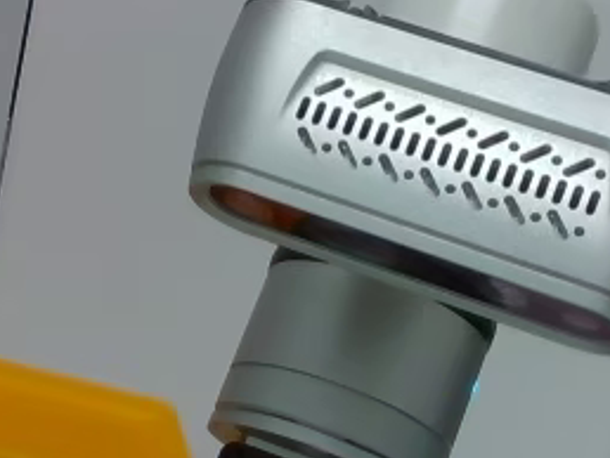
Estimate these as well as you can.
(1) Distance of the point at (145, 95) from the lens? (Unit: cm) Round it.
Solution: 88 centimeters.
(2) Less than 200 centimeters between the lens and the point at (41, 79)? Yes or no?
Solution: Yes.
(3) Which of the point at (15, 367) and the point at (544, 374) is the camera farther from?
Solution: The point at (544, 374).
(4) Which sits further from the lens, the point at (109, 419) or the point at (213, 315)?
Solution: The point at (213, 315).
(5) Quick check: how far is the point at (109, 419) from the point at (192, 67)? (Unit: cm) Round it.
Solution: 36 centimeters.
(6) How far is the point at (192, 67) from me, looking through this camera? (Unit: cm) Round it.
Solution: 87 centimeters.
